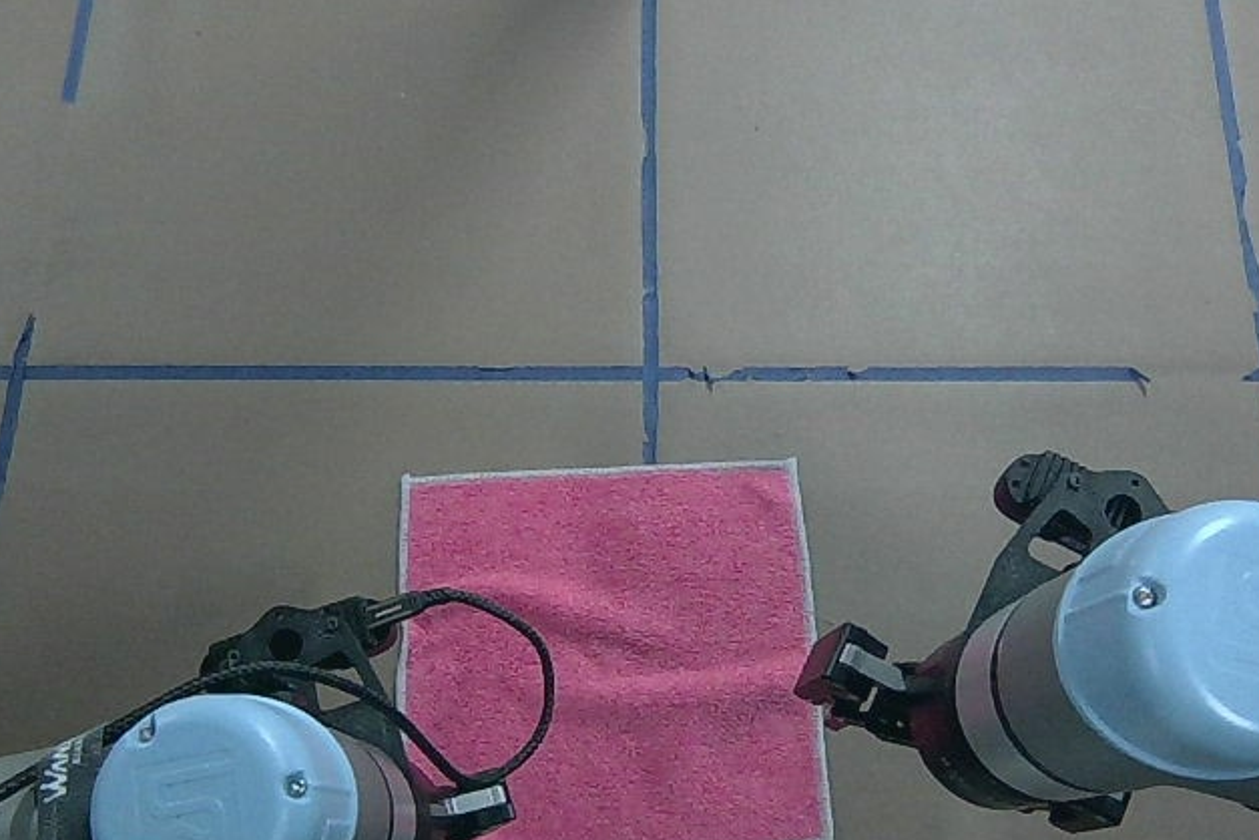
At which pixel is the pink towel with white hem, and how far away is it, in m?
(617, 644), 0.829 m
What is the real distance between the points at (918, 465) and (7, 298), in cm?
59.7
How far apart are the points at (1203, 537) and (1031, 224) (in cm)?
60.2
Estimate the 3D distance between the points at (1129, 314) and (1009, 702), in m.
0.528
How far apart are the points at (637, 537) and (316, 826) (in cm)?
41.3
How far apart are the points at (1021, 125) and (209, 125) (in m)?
0.560
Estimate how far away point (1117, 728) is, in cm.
40.3
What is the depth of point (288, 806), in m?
0.452
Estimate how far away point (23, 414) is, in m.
0.889
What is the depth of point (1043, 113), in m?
0.974
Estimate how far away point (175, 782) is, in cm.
45.3
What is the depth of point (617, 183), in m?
0.946
